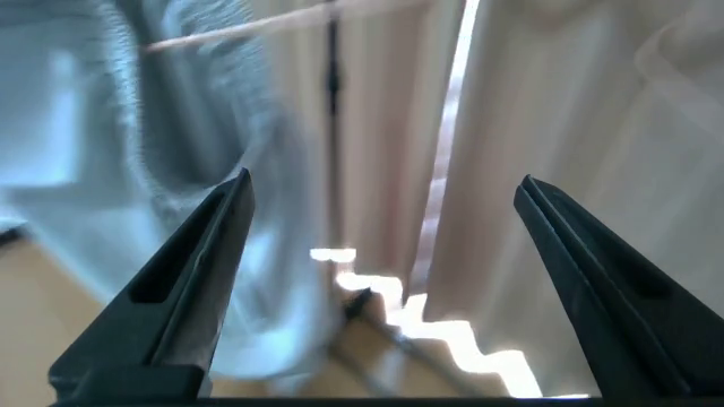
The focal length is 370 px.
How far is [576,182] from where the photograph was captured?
619mm

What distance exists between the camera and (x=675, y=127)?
488 mm

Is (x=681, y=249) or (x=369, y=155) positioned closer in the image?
(x=681, y=249)

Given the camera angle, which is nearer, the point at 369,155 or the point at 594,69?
the point at 594,69

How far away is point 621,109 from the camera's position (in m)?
0.515

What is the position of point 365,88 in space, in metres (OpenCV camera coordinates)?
(0.013, -0.256, 0.789)

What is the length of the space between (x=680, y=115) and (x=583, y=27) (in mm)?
177

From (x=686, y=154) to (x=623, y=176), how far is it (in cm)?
8.3

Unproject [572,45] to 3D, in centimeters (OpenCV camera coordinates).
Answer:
(30.2, -22.7, 50.5)

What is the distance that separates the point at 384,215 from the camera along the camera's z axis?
100.4 centimetres

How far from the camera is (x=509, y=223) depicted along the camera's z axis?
76.6 cm

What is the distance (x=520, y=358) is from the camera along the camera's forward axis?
1012 mm

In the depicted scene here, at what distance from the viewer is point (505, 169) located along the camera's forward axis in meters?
0.687

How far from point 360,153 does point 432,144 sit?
228 millimetres

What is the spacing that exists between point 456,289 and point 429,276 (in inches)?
3.35

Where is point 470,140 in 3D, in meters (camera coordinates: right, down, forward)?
(0.213, -0.126, 0.699)

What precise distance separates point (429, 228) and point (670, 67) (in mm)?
566

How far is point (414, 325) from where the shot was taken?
1153 mm

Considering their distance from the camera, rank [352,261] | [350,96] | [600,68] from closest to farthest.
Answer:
[600,68] < [350,96] < [352,261]

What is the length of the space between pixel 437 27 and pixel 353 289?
89.5 centimetres

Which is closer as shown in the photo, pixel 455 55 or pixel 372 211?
pixel 455 55

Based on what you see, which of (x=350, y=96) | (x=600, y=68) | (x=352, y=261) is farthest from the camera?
(x=352, y=261)

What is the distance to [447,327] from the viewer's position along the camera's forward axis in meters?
1.139
